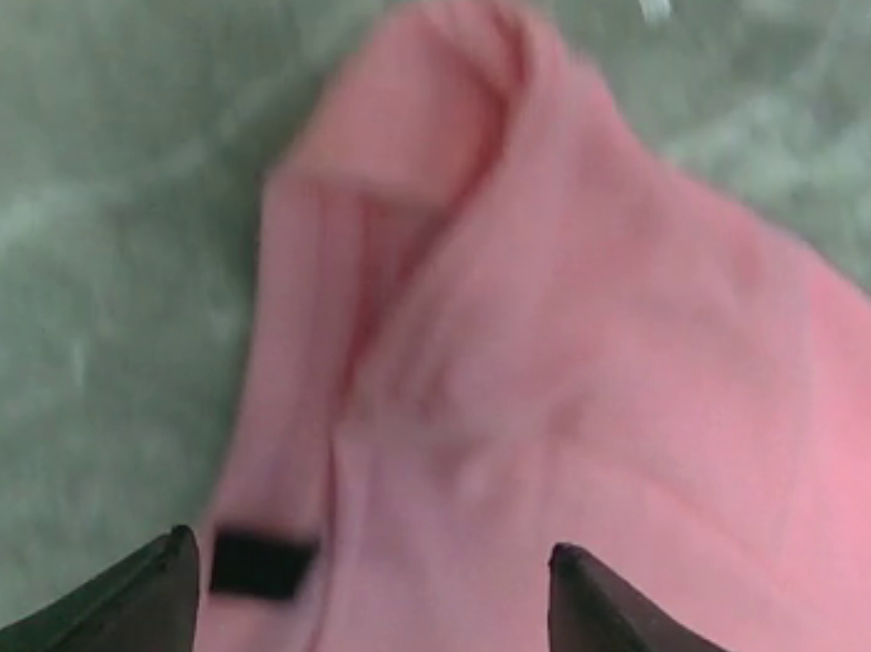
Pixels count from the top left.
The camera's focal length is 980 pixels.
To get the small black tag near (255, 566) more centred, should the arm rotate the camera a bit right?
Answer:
No.
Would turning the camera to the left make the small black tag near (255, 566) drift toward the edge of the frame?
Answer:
No.
